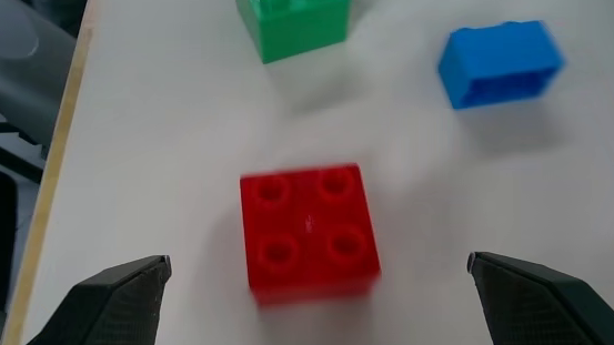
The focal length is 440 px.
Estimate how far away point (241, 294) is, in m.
0.125
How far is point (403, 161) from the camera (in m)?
0.141
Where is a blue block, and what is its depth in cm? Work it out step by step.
Location: (509, 61)
Opposite edges: (495, 26), (506, 101)
Size in pixels = √((506 - 495)² + (101 - 26)²) = 76 px
Physical size ≈ 2.4 cm
Depth = focal length × physical size / size in pixels = 440 × 2.4 / 76 = 13.9 cm
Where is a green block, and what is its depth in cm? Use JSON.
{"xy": [293, 8], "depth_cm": 14.2}
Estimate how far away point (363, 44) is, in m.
0.161
